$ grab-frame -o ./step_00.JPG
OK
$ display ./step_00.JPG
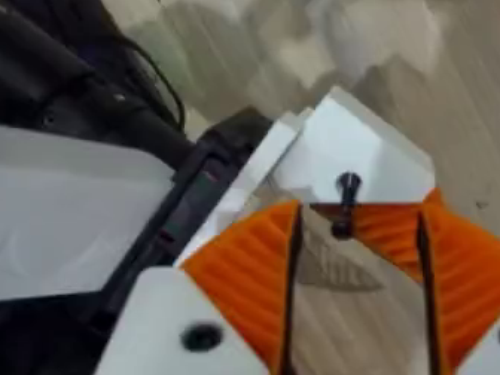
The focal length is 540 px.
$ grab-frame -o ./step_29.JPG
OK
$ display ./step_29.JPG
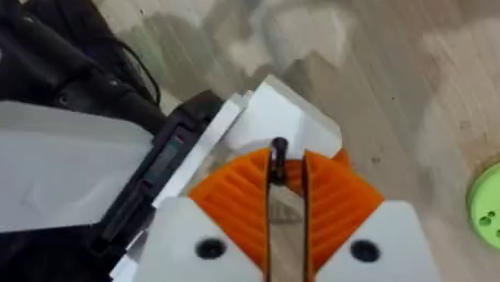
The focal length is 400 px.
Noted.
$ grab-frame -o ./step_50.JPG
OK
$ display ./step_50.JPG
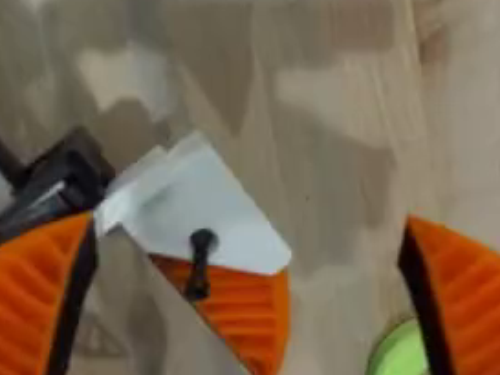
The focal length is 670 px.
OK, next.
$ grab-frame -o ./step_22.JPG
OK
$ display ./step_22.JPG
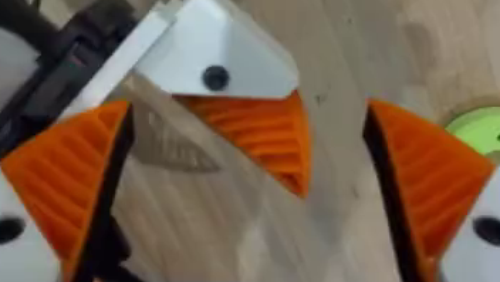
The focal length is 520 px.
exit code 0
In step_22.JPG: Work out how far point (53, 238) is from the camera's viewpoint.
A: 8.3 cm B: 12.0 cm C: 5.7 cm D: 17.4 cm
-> B
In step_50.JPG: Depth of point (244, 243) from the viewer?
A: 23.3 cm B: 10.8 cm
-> A
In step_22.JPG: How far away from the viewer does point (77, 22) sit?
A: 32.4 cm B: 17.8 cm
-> B
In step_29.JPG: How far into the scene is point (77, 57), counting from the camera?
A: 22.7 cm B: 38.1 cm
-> A
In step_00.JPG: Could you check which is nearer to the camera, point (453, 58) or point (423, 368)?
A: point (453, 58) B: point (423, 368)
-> A
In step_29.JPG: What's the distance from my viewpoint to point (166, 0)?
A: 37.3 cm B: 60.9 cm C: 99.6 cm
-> A
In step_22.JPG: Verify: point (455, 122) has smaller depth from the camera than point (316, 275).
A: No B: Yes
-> B
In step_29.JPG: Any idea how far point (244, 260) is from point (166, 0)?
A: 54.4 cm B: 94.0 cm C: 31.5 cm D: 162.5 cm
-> C
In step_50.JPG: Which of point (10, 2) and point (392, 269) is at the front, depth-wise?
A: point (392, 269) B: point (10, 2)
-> B
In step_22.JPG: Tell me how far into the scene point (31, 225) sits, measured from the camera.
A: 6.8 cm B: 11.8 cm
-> B
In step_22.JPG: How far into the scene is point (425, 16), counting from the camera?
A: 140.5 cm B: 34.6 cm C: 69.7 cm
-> B
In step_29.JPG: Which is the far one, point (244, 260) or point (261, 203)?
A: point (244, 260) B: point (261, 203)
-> B
